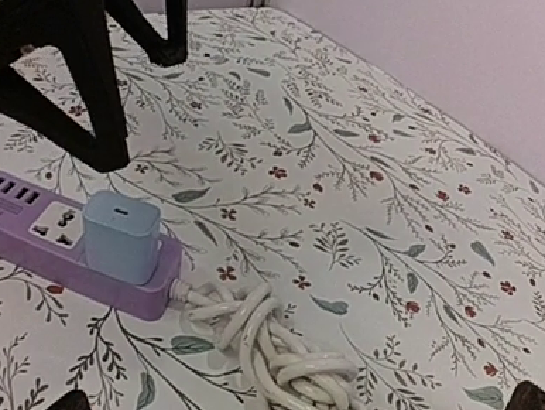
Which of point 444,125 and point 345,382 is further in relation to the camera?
point 444,125

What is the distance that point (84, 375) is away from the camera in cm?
25.2

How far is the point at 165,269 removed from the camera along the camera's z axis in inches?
11.36

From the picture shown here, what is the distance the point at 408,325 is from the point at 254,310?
13.4cm

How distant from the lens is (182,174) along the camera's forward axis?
1.347ft

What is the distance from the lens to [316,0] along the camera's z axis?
0.762m

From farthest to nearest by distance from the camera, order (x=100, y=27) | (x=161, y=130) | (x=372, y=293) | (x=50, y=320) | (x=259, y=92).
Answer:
(x=259, y=92), (x=161, y=130), (x=372, y=293), (x=50, y=320), (x=100, y=27)

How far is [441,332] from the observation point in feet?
1.109

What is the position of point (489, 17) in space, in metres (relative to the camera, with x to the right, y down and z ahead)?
(0.282, -0.241, 0.549)

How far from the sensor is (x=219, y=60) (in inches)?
23.70

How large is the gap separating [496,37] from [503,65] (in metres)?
0.038

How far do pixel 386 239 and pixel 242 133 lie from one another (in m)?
0.180

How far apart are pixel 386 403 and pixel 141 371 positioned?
0.152 metres

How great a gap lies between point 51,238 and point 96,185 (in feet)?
0.320

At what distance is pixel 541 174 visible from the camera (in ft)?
1.832

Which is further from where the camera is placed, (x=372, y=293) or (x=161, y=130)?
(x=161, y=130)

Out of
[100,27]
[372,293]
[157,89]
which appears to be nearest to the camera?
[100,27]

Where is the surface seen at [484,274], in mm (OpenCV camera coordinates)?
(188, 64, 398)

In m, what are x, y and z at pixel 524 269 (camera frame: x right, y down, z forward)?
(0.241, 0.065, 0.418)

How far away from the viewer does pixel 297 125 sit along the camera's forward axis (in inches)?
20.45

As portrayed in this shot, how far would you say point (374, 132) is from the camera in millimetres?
547

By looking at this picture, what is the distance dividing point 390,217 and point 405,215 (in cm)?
1.7

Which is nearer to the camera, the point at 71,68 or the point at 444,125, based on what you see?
the point at 71,68
